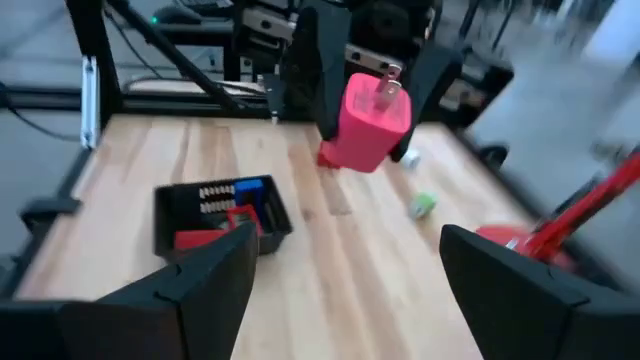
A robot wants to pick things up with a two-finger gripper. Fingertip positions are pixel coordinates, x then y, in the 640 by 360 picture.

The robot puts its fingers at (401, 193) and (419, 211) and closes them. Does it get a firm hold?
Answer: No

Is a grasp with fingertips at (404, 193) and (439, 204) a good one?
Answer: No

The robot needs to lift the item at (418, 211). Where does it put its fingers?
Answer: [[411, 199], [431, 218]]

